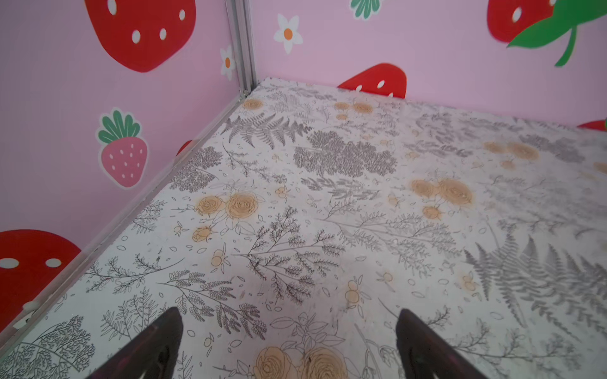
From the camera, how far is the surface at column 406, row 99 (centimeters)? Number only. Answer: 44
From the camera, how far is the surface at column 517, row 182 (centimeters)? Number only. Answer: 28
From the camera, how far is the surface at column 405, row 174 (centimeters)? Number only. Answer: 29
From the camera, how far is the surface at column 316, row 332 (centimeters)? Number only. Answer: 18
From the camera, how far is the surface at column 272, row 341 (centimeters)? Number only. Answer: 17
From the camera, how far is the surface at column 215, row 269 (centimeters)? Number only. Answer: 21
